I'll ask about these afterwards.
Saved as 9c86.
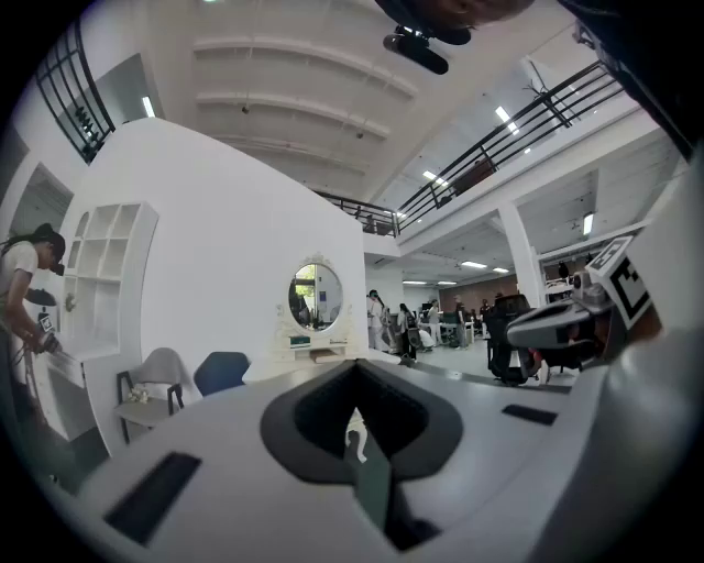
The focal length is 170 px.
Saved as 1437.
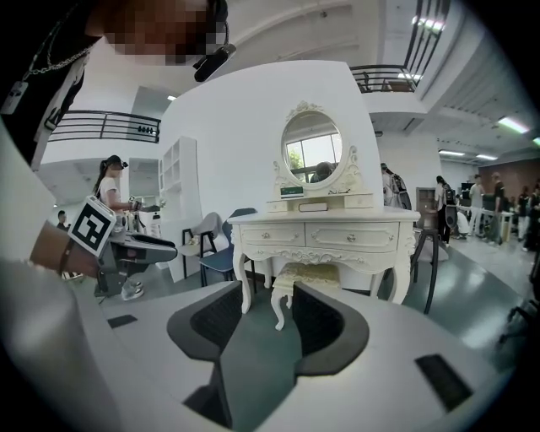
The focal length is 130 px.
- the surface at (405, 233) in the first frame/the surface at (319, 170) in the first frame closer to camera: the surface at (405, 233) in the first frame
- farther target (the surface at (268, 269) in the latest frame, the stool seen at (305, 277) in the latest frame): the surface at (268, 269) in the latest frame
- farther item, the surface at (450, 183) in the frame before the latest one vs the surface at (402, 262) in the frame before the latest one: the surface at (402, 262) in the frame before the latest one
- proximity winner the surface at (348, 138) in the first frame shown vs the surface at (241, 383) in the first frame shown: the surface at (241, 383) in the first frame shown
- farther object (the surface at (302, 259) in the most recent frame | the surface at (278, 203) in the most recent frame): the surface at (278, 203) in the most recent frame
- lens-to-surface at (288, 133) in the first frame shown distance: 327 cm
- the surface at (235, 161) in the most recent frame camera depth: 122 cm
